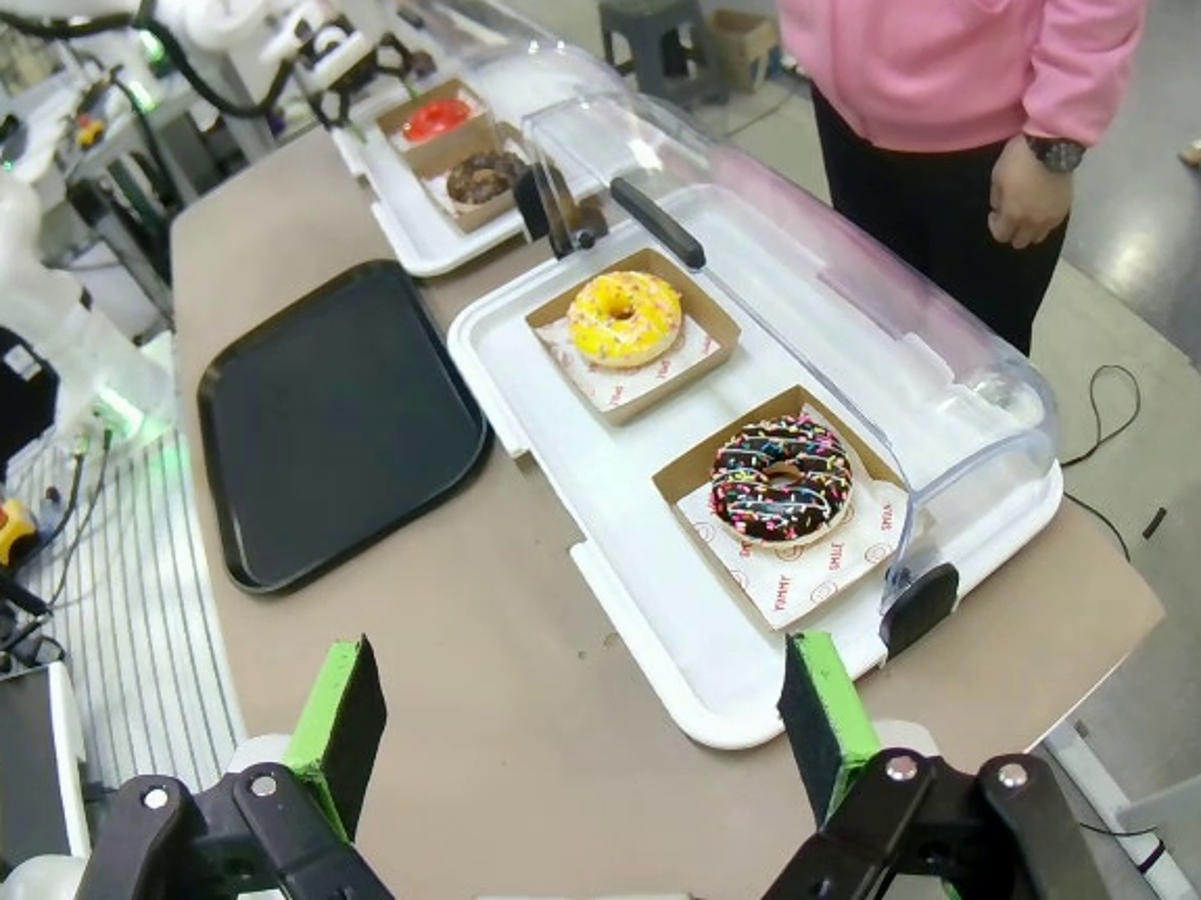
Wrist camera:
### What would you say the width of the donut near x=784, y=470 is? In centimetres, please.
Around 9.2 cm

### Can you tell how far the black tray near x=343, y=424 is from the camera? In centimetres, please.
Around 66.2 cm

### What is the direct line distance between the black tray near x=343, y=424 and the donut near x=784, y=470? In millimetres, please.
Around 406 mm

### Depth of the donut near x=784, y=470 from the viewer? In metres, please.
Around 0.483 m

